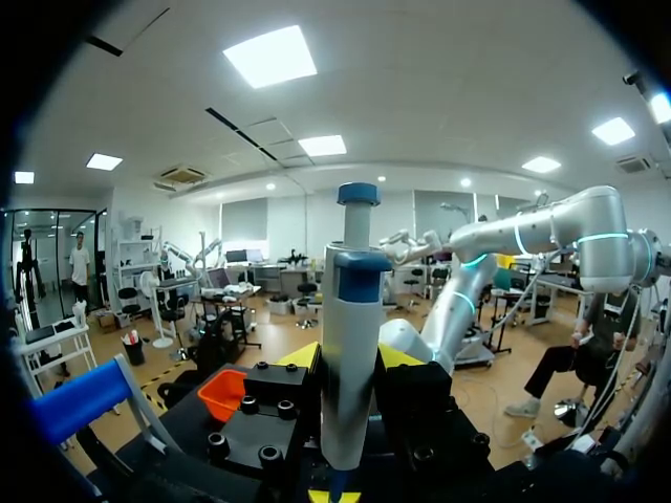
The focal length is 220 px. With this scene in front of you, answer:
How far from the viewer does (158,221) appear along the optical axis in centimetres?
363.0

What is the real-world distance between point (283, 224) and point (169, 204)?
3.013m

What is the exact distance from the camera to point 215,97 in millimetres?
1358

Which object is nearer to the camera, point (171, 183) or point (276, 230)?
point (171, 183)

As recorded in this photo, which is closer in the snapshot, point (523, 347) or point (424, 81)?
point (424, 81)

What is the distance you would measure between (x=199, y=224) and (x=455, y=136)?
6132 millimetres

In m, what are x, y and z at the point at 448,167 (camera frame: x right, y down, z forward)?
(1.784, -1.674, 3.361)

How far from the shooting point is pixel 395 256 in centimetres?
169.3

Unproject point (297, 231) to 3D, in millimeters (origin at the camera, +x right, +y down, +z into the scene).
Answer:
(-1179, -756, 5234)

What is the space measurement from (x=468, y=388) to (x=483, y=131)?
288.6 centimetres

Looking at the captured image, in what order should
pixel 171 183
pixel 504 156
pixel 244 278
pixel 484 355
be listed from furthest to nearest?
pixel 244 278 → pixel 171 183 → pixel 504 156 → pixel 484 355

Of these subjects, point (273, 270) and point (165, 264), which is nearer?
point (165, 264)

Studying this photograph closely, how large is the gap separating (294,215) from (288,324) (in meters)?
2.887

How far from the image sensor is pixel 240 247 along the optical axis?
5379mm

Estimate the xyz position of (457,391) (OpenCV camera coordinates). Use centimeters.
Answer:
(94.3, 109.4, 148.8)

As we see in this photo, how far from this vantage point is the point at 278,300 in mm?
3915

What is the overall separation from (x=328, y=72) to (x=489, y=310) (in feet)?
13.748

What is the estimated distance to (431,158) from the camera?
10.703ft

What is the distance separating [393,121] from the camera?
2163 mm

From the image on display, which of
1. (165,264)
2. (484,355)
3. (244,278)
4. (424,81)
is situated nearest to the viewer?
(424,81)

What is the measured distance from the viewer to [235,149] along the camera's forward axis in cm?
257.5

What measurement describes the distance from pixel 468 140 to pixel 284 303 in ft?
12.716

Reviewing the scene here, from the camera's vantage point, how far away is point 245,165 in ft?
10.689
